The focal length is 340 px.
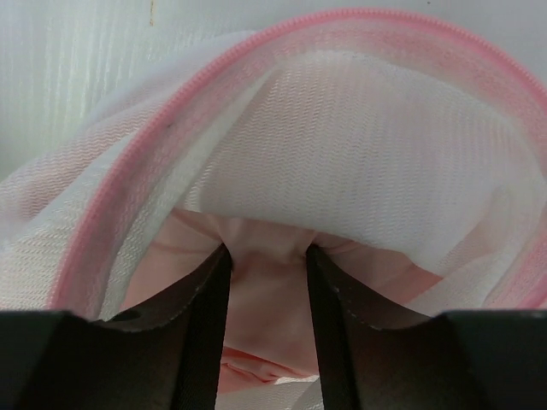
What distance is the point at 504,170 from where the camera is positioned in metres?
0.142

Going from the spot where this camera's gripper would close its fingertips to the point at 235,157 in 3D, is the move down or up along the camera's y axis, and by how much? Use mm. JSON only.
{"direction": "up", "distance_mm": 41}

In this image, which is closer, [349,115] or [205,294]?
[205,294]

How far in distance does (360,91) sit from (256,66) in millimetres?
44

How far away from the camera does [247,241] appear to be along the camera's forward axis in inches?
5.95

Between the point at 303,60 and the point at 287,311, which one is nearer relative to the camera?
the point at 303,60

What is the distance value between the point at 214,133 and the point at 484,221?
125 mm

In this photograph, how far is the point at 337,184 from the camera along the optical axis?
14.0 centimetres

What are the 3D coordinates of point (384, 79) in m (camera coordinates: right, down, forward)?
(0.046, -0.051, 0.135)

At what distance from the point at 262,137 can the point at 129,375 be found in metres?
0.108

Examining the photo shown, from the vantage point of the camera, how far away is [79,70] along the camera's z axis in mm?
147

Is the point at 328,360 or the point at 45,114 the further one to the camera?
the point at 45,114

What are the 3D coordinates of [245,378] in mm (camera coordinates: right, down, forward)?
(-13, 86, 165)

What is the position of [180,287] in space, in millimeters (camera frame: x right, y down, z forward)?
(-26, 24, 97)

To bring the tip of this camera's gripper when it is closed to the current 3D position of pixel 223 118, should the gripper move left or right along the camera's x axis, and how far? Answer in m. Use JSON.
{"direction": "left", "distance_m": 0.019}

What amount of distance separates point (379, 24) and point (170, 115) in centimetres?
9.0

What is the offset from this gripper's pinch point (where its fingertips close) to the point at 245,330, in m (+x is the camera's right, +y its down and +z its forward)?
(-0.010, 0.037, 0.007)

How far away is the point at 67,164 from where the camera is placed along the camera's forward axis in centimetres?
14.2

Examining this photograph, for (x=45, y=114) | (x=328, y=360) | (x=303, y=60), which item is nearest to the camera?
(x=328, y=360)

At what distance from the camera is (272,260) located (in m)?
0.156

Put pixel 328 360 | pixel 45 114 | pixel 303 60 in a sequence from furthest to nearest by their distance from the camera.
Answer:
pixel 45 114 > pixel 303 60 > pixel 328 360

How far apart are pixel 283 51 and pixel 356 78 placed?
0.032m

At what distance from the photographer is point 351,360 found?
6.6 cm

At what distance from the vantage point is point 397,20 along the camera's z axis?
0.412 feet

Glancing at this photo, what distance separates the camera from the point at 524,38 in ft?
0.408

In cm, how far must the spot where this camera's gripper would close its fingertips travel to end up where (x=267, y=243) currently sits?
0.5

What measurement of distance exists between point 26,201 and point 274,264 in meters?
0.113
